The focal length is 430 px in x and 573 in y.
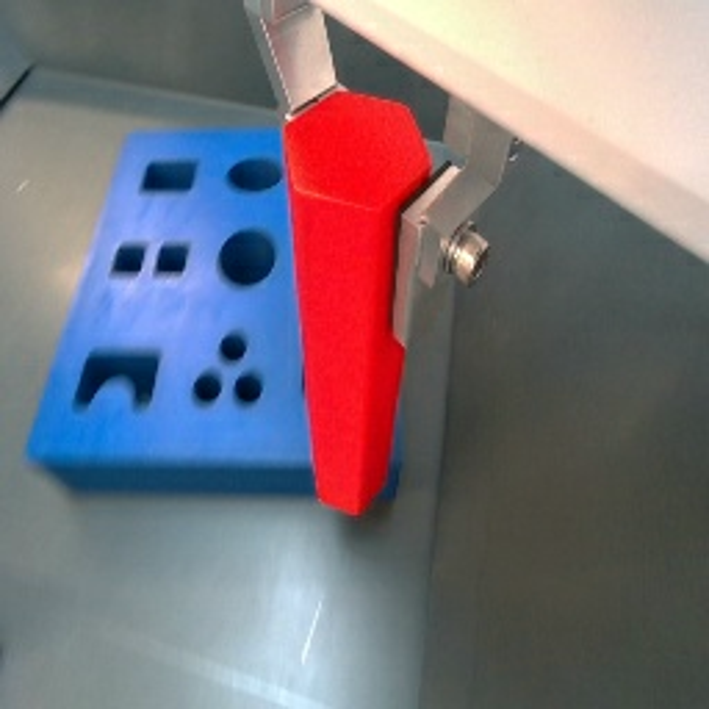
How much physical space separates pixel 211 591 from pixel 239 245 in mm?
187

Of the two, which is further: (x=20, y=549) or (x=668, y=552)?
(x=20, y=549)

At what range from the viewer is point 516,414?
0.262 meters

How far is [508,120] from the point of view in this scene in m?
0.076

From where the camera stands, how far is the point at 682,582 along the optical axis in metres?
0.169

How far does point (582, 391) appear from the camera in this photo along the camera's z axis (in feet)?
0.766

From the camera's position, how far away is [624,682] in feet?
0.563

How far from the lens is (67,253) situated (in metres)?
0.389

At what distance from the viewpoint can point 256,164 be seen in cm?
36.3

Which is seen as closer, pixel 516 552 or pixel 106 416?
pixel 516 552

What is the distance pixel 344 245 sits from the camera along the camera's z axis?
4.59 inches

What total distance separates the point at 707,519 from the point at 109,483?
0.320 metres

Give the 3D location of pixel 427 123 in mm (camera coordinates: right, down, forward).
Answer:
(82, -174, 431)

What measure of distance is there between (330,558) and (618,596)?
161mm

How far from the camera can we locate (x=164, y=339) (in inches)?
11.41

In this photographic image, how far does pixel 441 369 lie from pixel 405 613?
0.446 ft

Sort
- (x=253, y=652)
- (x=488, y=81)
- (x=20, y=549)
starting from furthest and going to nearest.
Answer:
(x=20, y=549), (x=253, y=652), (x=488, y=81)

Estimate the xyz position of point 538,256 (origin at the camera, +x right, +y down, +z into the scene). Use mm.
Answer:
(133, -51, 297)

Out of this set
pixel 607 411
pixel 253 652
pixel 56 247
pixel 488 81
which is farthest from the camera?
pixel 56 247

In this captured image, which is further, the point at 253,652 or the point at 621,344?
the point at 253,652

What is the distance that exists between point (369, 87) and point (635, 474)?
0.349 metres

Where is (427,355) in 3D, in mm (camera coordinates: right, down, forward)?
(64, 1, 340)

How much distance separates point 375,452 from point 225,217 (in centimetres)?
21.3
